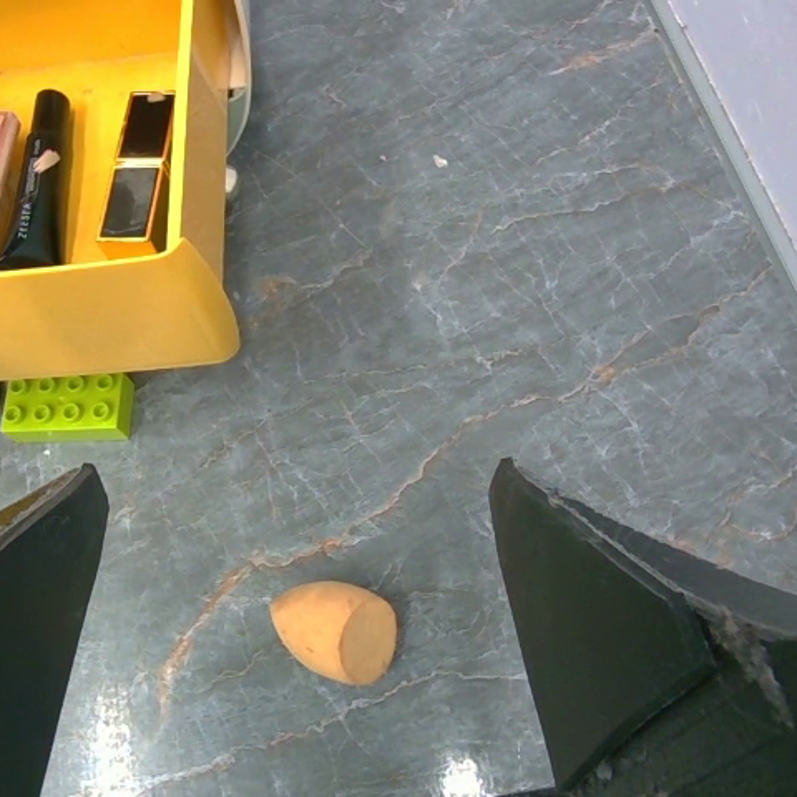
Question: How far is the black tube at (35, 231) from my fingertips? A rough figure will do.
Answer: 0.20 m.

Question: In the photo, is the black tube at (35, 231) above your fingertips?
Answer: Yes.

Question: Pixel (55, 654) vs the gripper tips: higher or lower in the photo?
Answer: Lower.

